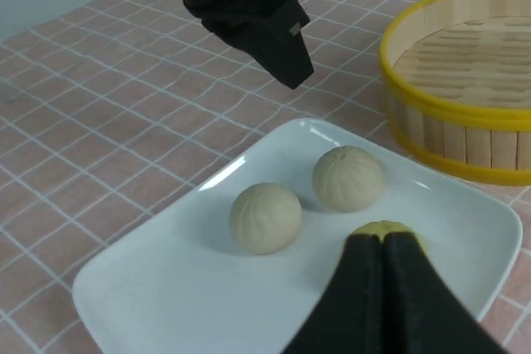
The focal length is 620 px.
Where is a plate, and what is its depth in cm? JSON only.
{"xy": [174, 293], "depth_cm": 43.1}
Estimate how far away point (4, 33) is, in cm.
85.7
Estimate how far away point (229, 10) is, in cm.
35.8
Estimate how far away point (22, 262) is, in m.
0.489
